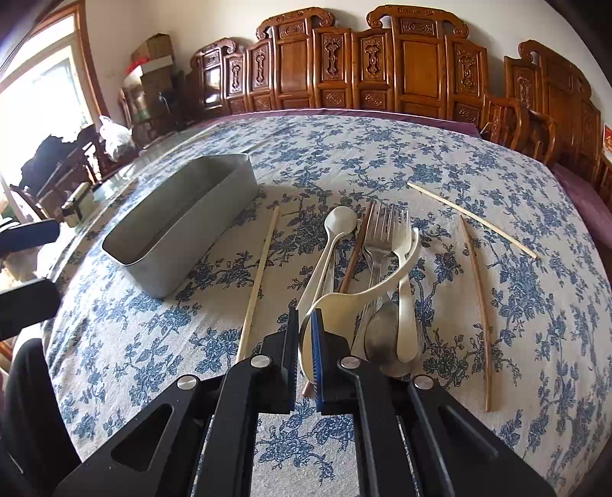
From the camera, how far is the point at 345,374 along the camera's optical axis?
0.240 feet

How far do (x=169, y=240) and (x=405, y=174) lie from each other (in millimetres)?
308

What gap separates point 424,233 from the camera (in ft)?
0.715

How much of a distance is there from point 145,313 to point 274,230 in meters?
0.166

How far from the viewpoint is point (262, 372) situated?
0.073 m

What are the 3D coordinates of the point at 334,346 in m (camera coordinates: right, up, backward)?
(0.012, -0.036, -0.092)

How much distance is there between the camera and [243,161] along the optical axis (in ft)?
0.949

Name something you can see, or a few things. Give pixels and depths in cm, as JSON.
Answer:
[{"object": "glossy cream ladle-shaped spoon", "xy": [344, 306], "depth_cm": 14.7}]

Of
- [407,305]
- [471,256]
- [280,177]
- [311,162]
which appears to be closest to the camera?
[407,305]

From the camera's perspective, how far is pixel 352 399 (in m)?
0.065

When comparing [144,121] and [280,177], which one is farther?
[144,121]

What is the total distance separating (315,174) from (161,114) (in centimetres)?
183.7

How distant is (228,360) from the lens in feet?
0.520

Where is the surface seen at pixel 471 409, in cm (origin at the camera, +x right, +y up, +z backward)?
(11.2, -10.2, -10.3)

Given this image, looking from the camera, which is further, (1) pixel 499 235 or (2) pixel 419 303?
(1) pixel 499 235

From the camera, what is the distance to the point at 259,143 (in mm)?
455

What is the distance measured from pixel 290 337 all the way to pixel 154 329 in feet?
0.539

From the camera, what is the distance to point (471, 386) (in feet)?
0.377
